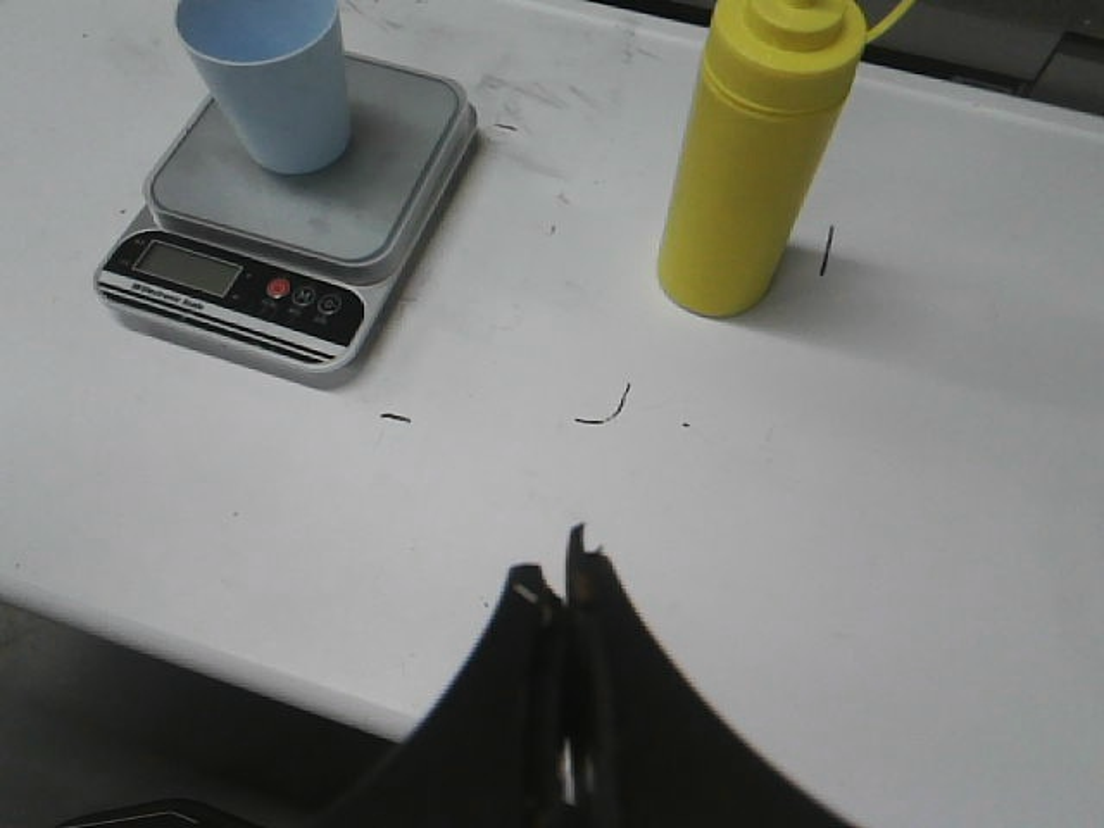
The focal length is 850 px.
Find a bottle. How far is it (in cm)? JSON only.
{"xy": [780, 59], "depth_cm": 32.4}
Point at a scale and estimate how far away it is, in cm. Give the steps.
Position in the image: (250, 266)
Opposite edges: (175, 143), (408, 265)
Size in pixels = √((408 - 175)² + (265 - 143)²) = 263 px
Real size ≈ 14.7 cm
Depth = focal length · real size / size in pixels = 850 · 14.7 / 263 = 47.5 cm
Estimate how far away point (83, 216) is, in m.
0.493
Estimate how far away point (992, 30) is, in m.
0.535
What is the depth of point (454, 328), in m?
0.461
